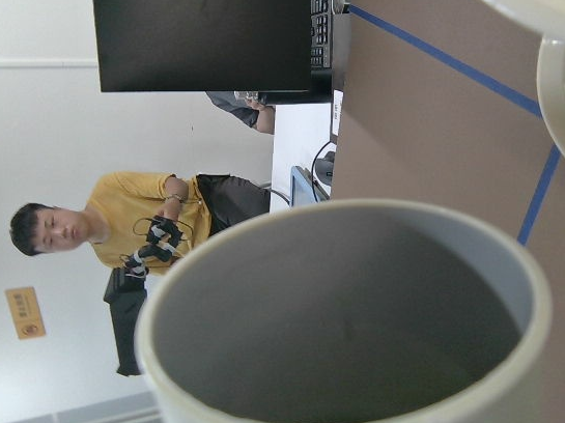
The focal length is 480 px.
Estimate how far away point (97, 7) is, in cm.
64.4
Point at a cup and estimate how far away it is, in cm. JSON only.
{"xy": [363, 316], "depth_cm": 14.6}
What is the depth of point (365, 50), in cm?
66.3
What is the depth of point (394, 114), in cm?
60.6
